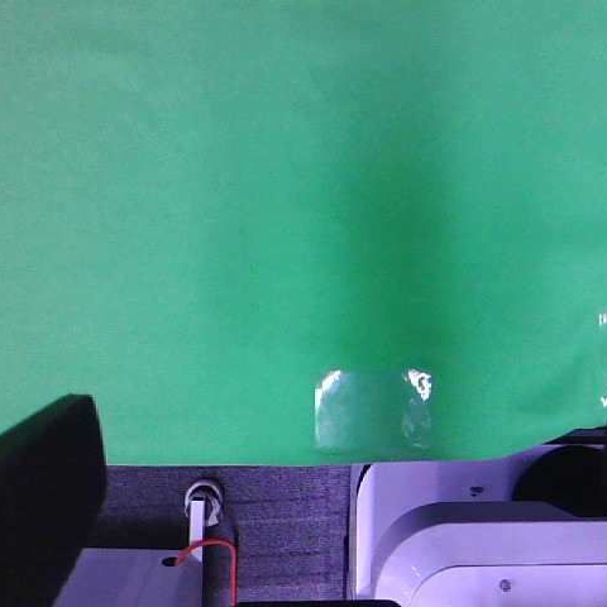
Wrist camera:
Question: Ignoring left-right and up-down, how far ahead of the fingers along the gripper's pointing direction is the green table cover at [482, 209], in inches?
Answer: 8.0

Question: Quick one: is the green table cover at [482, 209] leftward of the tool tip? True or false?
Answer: False

